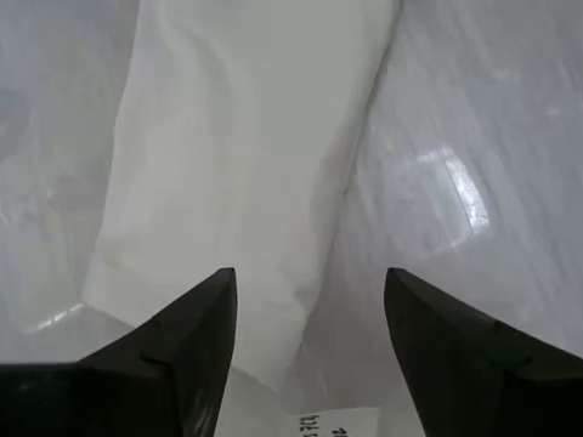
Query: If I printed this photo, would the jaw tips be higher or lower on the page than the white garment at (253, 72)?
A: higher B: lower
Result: B
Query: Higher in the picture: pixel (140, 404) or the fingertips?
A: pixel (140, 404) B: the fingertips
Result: B
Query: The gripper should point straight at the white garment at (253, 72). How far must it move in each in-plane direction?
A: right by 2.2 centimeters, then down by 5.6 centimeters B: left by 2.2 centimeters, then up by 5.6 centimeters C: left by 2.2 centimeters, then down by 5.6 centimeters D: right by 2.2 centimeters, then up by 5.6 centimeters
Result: B
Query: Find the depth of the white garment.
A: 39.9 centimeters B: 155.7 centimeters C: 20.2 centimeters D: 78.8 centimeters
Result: C
